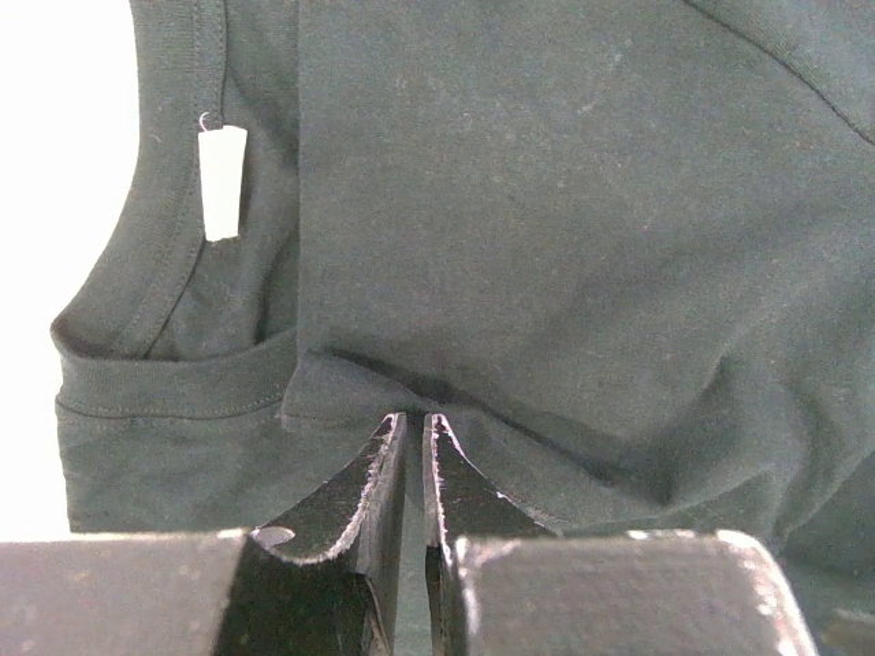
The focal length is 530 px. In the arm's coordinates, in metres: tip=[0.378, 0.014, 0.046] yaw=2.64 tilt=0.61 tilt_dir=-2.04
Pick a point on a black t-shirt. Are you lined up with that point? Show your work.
Black t-shirt: at (574, 205)
Going straight down, the gripper lands at: (422, 385)
Error right in the image ≈ 0.047 m
Error up in the image ≈ 0.059 m
Image right, in the arm's axes = (cos(yaw), sin(yaw)) = (cos(2.64), sin(2.64)) = (-0.877, 0.481)
Image up, in the arm's axes = (-sin(yaw), cos(yaw)) = (-0.481, -0.877)
Move = error right × image right + error up × image up = 0.047 × (-0.877, 0.481) + 0.059 × (-0.481, -0.877) = (-0.070, -0.029) m
New position = tip + move = (0.378, 0.014) + (-0.070, -0.029) = (0.308, -0.015) m
Distance to move = √((-0.070)² + (-0.029)²) = 0.076 m
Lined up (within 0.02 m)? 0.076 ≥ 0.02, so no
